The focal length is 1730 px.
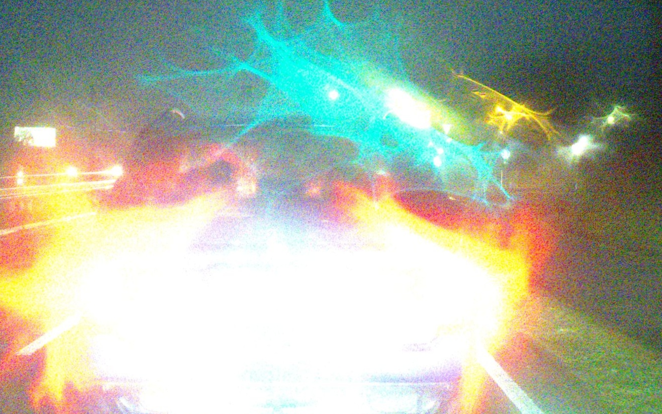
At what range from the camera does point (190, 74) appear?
7.27m

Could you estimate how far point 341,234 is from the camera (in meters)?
7.29

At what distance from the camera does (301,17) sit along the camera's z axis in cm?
725

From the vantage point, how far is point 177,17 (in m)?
7.32

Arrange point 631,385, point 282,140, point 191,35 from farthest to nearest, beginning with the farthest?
point 631,385 > point 282,140 > point 191,35

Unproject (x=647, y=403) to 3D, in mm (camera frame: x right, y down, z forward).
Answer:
(1872, 1156, 10293)

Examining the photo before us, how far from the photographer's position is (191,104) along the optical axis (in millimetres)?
7251

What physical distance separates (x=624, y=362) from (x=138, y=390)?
18.8ft

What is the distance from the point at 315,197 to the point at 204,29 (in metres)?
0.84

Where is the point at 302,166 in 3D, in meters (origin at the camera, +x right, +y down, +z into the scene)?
(-0.12, -0.17, 7.35)

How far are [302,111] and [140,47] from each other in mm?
753

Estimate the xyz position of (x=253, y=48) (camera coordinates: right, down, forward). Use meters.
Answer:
(-0.33, -0.66, 7.24)

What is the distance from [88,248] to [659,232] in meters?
27.2

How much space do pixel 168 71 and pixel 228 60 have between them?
0.92ft

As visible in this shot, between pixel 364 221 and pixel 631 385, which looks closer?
pixel 364 221

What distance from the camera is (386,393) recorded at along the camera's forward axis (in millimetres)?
7288

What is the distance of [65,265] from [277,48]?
1273 mm

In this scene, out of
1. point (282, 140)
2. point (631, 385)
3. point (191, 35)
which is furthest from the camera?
point (631, 385)

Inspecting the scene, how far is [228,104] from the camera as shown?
287 inches

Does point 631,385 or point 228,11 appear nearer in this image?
point 228,11

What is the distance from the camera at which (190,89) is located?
7.28 m

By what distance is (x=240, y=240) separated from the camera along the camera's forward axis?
729 cm

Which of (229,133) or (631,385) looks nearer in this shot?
(229,133)
